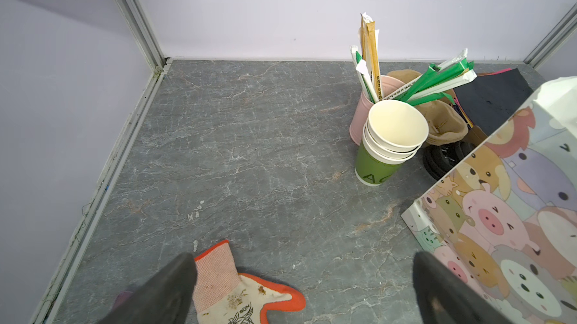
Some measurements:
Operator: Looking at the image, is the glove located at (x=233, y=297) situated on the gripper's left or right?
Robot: left
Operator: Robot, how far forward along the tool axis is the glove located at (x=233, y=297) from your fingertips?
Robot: about 4.5 inches
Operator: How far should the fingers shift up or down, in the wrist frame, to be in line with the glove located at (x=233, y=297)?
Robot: 8.8 inches down
